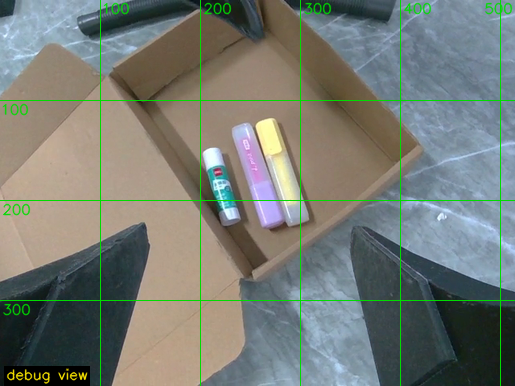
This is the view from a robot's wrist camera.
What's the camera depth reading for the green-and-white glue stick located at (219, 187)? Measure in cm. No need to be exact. 35 centimeters
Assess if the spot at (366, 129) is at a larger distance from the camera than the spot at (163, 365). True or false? true
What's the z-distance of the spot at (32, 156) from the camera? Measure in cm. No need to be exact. 38 centimeters
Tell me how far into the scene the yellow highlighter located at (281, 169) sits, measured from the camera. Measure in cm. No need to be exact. 35 centimeters
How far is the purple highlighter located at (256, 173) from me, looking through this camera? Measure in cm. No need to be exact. 35 centimeters
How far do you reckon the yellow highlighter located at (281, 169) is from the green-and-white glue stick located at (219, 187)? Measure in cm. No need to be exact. 6 centimeters
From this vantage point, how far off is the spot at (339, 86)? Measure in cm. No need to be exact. 36 centimeters
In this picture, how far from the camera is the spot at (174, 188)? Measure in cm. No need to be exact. 31 centimeters
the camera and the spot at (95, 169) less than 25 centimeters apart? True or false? false
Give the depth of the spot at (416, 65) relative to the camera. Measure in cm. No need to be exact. 39 centimeters
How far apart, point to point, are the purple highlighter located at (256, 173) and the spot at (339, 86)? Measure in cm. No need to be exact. 12 centimeters
